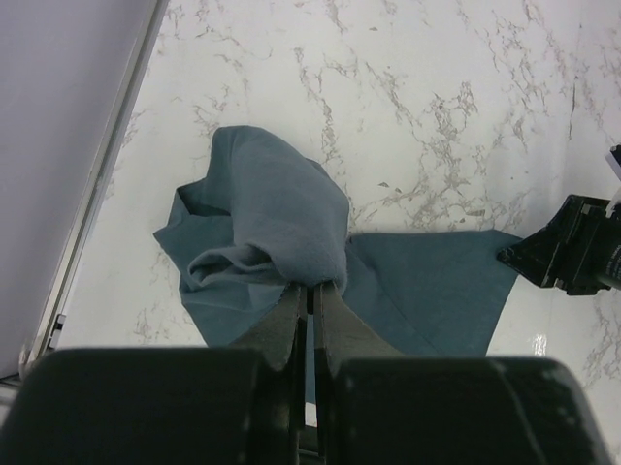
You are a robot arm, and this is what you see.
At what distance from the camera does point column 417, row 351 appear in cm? Around 46.2 cm
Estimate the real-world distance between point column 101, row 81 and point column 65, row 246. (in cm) Around 22.2 cm
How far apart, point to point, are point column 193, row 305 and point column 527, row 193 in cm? Around 45.2 cm
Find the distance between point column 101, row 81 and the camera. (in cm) Around 49.8 cm
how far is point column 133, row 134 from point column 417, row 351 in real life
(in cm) Around 45.6 cm
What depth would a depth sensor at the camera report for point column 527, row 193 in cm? Around 50.2 cm
